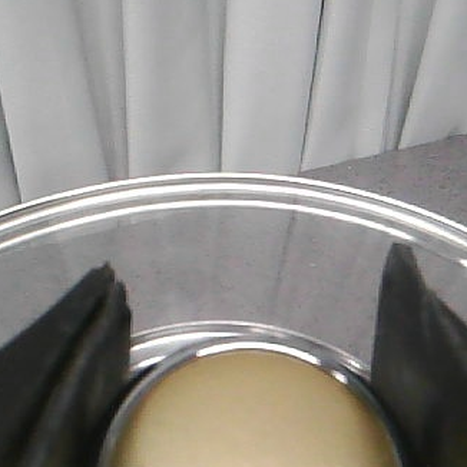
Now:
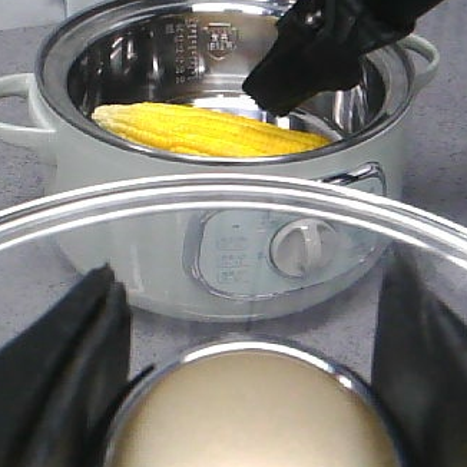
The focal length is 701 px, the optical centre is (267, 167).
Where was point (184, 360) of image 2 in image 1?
moved
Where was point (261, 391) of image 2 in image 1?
moved
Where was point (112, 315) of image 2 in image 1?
on the gripper
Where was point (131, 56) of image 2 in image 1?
hidden
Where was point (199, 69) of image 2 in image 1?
hidden
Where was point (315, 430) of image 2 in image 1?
moved
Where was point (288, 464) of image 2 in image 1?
moved
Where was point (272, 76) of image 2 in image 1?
out of view
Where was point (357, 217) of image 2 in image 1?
moved
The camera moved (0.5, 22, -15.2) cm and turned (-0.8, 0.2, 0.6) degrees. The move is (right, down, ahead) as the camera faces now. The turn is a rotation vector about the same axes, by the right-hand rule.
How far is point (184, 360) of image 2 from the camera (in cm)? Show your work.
Same point in image 1: it moved, so can't triangulate
Depth ≈ 10.2 cm
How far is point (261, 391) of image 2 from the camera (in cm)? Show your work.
Same point in image 1: it moved, so can't triangulate
Depth ≈ 9.8 cm
